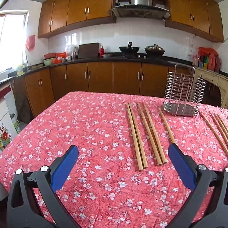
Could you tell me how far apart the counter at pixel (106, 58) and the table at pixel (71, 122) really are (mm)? 1294 millimeters
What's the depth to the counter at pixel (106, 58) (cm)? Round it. 132 centimeters
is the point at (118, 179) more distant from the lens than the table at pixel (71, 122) no
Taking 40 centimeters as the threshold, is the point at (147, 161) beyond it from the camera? no
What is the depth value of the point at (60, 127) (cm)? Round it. 26 centimeters
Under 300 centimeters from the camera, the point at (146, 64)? yes
